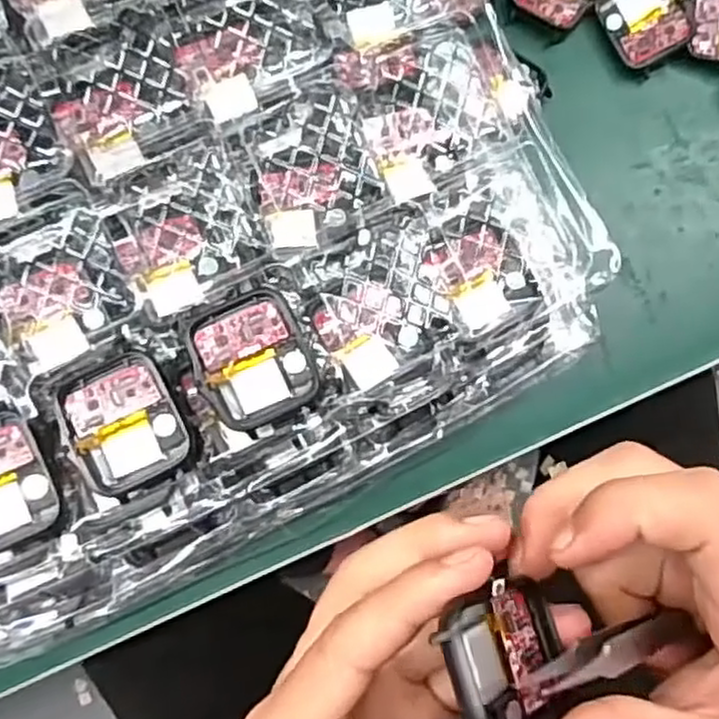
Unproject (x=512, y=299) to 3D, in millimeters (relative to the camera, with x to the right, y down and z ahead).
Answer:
(56, -22, 262)

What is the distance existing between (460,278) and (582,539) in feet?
0.363

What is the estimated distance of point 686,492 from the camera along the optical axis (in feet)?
0.559

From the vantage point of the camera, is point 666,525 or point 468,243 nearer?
point 666,525

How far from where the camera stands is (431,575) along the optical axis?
186mm

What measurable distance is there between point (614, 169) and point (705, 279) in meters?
0.069

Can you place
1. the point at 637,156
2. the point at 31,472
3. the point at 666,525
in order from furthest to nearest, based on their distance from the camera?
the point at 637,156
the point at 31,472
the point at 666,525

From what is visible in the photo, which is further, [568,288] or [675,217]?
[675,217]

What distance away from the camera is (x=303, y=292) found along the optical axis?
25.6cm

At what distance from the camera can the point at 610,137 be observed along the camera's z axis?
0.337m

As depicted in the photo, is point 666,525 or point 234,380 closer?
point 666,525

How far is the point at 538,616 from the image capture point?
0.204 metres

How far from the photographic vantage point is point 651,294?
0.335 metres

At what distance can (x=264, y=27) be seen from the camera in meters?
0.262

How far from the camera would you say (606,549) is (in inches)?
7.02

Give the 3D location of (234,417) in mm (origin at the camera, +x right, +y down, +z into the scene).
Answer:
(-43, 20, 252)

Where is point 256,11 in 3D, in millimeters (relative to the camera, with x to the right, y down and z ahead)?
(-37, -126, 262)

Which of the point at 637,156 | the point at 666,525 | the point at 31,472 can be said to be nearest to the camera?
the point at 666,525

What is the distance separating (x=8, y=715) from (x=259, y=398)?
1.020m

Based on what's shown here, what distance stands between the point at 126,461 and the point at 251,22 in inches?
6.37

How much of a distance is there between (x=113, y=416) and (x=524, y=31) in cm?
25.6

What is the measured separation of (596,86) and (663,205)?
0.066 m

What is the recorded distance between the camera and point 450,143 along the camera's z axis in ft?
0.862
